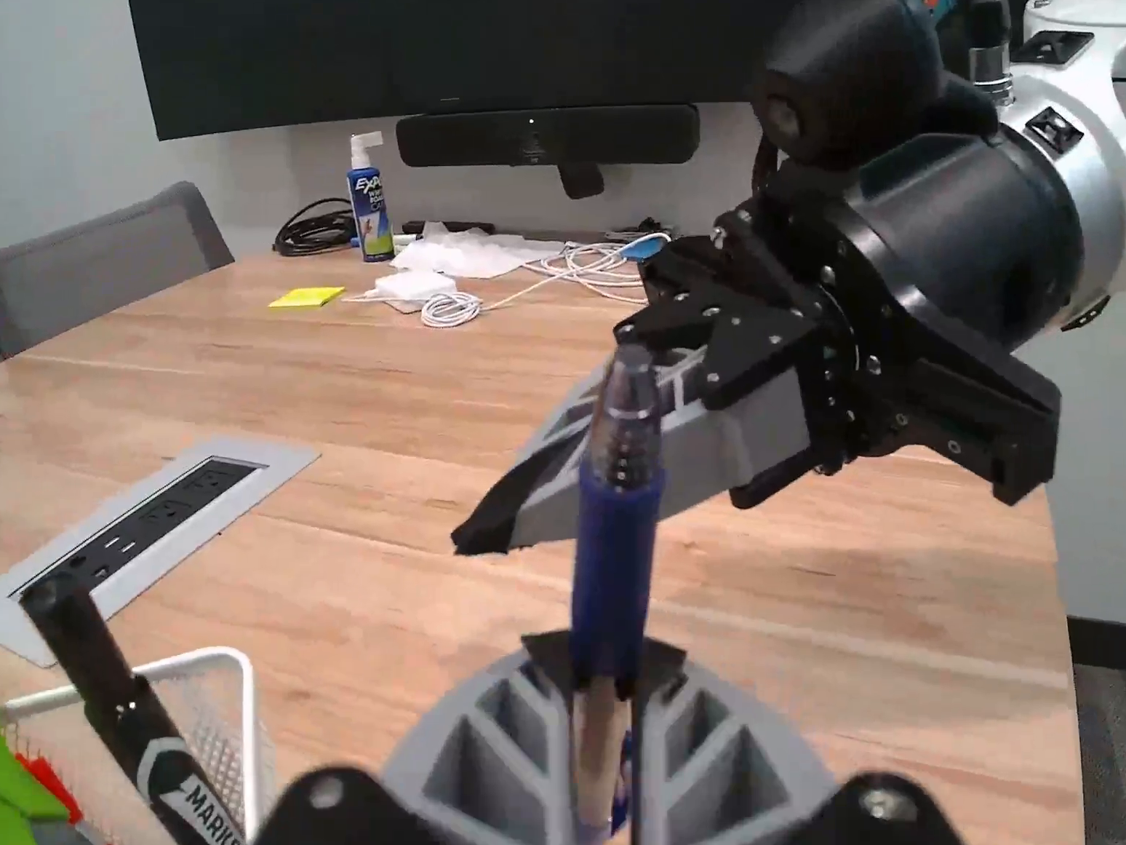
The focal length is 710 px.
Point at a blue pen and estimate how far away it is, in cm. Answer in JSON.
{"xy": [623, 461], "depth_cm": 8.8}
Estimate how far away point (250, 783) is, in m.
0.16
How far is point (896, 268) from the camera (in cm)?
16.6
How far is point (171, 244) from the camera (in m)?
1.10
